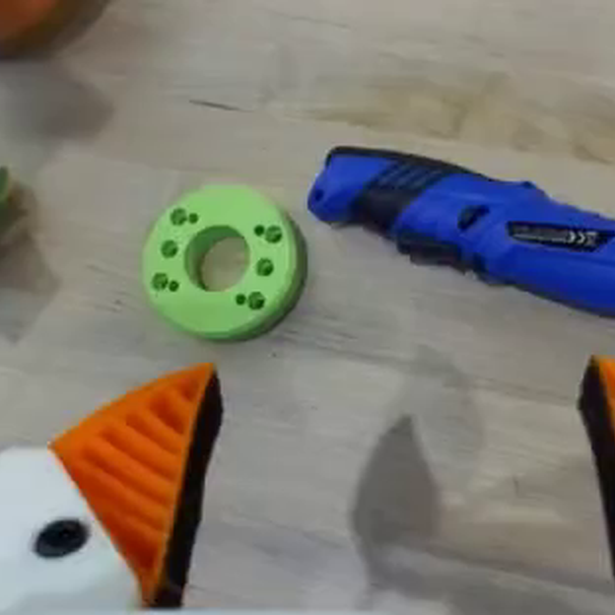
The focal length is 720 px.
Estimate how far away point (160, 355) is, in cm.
41.6
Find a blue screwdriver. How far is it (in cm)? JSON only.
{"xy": [478, 223], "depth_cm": 36.3}
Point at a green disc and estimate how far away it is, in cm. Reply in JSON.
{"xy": [217, 213], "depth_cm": 40.5}
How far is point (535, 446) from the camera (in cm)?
37.8
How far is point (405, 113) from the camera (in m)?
0.424
